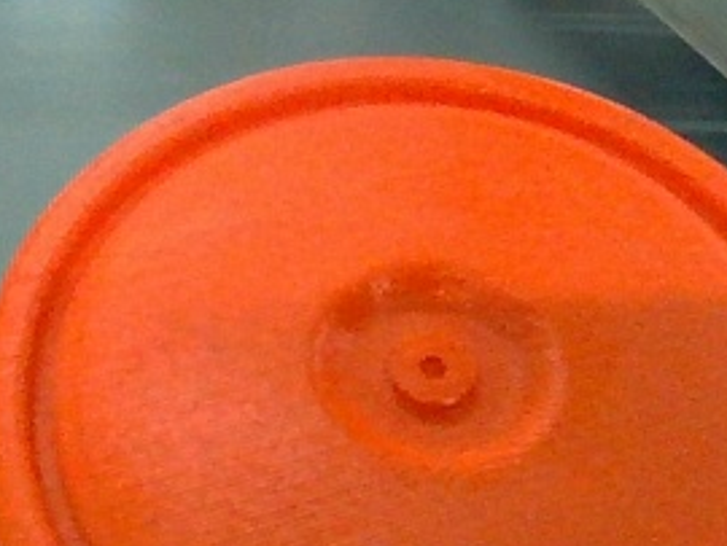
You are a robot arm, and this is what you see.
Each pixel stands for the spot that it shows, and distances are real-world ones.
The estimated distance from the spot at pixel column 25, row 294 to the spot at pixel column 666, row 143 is 4 centimeters.
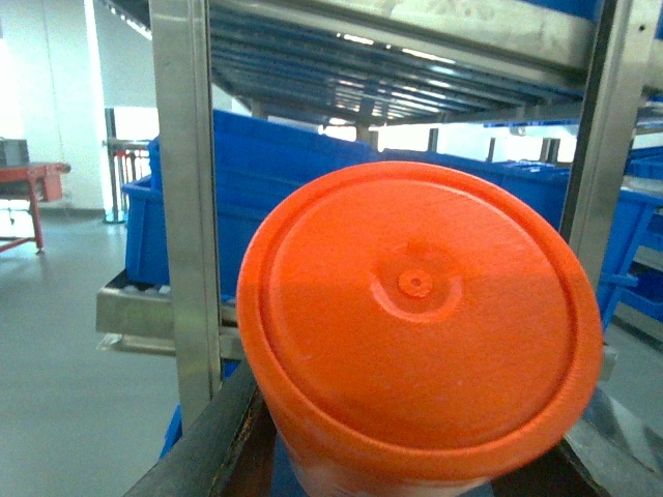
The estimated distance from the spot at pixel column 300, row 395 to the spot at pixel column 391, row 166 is 4 centimeters.
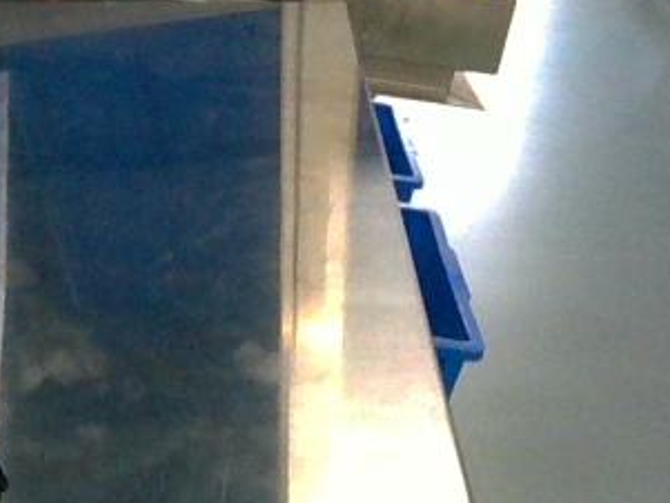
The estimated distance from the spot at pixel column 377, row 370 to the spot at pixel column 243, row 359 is 4 centimeters.
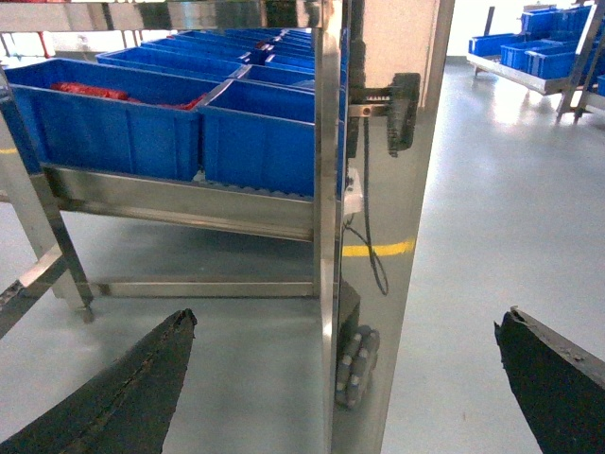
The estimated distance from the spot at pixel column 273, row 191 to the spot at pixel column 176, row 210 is 23 centimeters.
